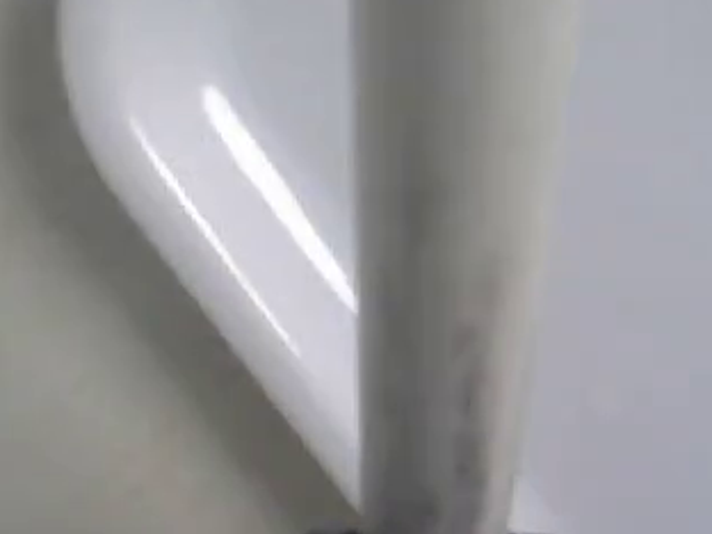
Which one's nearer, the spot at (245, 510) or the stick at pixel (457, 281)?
the stick at pixel (457, 281)
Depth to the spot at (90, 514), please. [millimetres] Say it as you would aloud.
one hundred sixty-four millimetres
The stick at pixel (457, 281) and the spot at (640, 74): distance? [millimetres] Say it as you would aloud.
seventy-five millimetres
